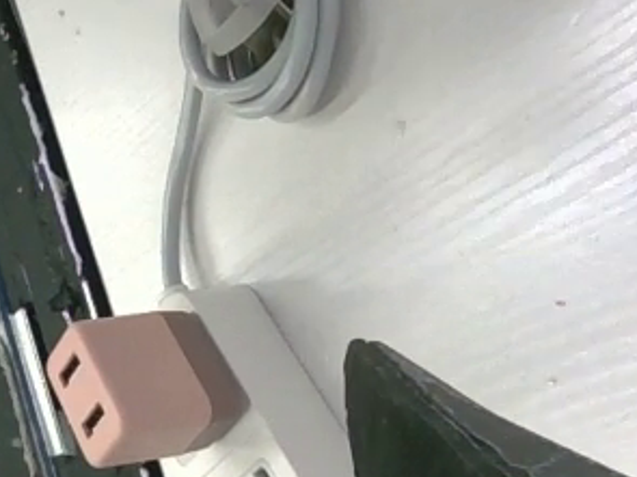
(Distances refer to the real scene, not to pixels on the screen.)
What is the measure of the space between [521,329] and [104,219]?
18.1cm

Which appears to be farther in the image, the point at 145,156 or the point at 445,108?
the point at 145,156

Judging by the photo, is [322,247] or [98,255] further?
[98,255]

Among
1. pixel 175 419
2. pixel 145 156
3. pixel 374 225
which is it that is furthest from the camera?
pixel 145 156

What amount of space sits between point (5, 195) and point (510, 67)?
247 millimetres

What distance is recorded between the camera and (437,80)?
0.928ft

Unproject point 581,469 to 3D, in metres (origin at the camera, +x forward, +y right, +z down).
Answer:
(0.099, 0.025, 0.023)

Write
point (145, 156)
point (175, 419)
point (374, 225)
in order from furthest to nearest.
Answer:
point (145, 156) → point (374, 225) → point (175, 419)

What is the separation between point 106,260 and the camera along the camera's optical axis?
0.377m

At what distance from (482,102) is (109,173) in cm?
16.4

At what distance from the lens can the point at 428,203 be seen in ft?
0.936

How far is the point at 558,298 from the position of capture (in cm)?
26.3

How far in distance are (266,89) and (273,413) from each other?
3.96 inches

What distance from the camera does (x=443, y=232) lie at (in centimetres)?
28.3

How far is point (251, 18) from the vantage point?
0.937 ft

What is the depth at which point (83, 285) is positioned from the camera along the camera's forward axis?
1.261ft

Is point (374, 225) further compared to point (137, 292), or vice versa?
point (137, 292)

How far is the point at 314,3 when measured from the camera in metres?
0.287

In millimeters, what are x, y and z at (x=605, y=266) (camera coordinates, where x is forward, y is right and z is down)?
(255, 71, 7)

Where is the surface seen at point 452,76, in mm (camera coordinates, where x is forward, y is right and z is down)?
(280, 37, -46)

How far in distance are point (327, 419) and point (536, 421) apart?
0.067m

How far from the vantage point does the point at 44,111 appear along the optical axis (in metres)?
0.407
